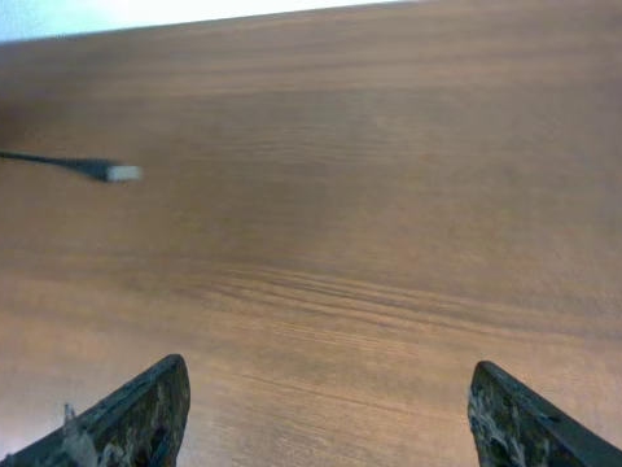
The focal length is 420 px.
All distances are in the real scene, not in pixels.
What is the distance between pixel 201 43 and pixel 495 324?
1.825 feet

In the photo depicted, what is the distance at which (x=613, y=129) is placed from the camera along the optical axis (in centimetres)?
38.4

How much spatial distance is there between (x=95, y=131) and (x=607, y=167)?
63.7 cm

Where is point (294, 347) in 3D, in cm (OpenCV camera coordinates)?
(-1.4, 10.5, 39.3)

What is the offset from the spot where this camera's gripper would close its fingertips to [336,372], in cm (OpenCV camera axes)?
(1.8, 8.9, 27.7)

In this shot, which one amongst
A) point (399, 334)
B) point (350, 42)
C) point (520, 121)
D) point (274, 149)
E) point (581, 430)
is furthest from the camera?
point (350, 42)

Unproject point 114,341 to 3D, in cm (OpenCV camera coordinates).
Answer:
(-20.8, 11.5, 45.6)

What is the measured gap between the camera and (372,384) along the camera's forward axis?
14.10 inches

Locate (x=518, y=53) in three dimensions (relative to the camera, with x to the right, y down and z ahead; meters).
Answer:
(0.231, -0.199, 0.452)

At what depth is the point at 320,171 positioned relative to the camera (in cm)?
46.6

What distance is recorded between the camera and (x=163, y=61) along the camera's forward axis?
2.094 ft

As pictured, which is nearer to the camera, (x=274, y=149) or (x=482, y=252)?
(x=482, y=252)

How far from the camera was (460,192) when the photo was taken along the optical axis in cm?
40.5

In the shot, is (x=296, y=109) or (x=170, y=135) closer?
(x=296, y=109)

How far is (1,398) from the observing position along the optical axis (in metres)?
0.470

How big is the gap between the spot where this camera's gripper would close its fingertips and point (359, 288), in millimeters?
305

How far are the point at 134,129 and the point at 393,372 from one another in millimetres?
474

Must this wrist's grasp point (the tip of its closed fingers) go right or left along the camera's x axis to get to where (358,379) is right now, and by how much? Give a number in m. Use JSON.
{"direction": "right", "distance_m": 0.037}

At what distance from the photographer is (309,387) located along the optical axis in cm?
37.4

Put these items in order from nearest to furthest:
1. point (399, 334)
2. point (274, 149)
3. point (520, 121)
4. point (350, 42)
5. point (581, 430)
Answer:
point (581, 430), point (399, 334), point (520, 121), point (274, 149), point (350, 42)

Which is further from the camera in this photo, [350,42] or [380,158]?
[350,42]

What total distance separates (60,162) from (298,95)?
0.359 metres

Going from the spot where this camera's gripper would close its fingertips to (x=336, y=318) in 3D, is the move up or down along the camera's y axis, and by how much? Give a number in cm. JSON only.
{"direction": "down", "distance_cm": 4.4}

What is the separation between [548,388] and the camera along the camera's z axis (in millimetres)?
316

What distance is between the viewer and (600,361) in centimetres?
31.2

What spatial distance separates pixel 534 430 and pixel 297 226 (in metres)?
0.386

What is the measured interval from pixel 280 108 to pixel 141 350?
0.319 meters
